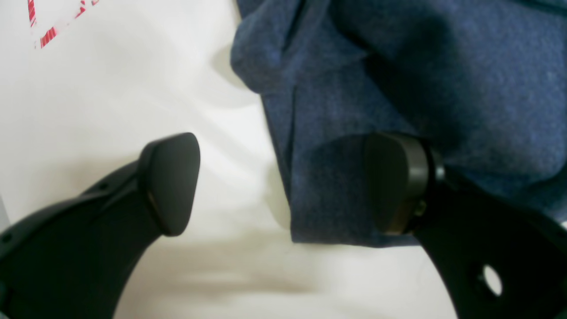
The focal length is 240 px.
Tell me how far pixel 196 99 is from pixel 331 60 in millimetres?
90

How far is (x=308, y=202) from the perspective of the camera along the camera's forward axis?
133 mm

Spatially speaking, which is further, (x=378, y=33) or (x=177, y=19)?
(x=177, y=19)

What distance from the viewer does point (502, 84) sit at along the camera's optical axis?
0.10 metres

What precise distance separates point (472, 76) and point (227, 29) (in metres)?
0.13

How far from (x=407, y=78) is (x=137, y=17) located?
174mm

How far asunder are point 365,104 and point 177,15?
0.13m

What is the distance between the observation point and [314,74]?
0.12 m

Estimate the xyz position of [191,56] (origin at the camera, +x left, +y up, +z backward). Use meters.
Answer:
(0.062, 0.067, -0.154)

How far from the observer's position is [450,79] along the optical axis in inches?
4.07

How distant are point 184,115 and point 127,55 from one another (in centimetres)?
6.2

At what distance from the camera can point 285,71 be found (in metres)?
0.12

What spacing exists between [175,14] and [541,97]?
0.647 feet

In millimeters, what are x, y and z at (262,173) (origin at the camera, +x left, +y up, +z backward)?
(16, -7, -154)

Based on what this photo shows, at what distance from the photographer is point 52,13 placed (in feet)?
0.60

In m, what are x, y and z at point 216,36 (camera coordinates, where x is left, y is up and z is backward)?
(0.043, 0.076, -0.146)

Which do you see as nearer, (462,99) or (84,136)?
(462,99)

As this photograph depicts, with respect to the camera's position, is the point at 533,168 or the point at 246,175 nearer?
the point at 533,168

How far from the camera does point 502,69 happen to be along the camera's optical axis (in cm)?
9.9

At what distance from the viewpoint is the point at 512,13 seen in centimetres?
9.8

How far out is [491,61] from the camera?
0.325 ft
